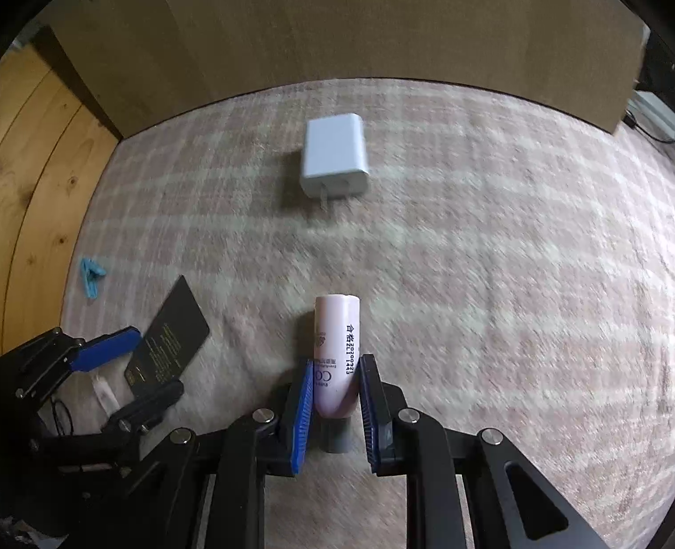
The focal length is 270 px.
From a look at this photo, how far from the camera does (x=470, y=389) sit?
0.384 ft

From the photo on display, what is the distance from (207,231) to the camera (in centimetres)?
17.8

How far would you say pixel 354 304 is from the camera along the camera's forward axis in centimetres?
11.8

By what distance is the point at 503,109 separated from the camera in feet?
0.509

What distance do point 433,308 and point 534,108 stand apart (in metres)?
0.194

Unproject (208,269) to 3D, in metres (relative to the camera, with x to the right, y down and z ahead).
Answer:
(-0.085, -0.004, 0.169)

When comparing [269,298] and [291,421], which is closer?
[291,421]

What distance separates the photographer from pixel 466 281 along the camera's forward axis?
132 millimetres

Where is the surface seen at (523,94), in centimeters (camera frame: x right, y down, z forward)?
(15.6, -15.6, 15.3)

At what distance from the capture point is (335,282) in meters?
0.147

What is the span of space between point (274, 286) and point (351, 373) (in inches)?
2.78

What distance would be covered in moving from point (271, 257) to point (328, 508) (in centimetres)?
15.3

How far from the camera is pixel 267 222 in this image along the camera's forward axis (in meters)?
0.167

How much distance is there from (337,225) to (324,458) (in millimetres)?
130

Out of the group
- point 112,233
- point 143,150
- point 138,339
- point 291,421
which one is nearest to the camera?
point 291,421

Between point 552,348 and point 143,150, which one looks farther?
point 143,150

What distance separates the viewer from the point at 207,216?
0.597ft

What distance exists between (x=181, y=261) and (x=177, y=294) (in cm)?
2.4

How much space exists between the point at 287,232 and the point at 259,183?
1.88 inches

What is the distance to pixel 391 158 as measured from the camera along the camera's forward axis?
0.161 meters

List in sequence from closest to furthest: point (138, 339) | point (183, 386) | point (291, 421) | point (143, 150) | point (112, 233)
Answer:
point (291, 421), point (183, 386), point (138, 339), point (112, 233), point (143, 150)

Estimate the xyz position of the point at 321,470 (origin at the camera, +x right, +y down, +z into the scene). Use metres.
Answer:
(-0.009, 0.106, 0.121)

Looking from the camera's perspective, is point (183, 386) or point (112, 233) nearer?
point (183, 386)
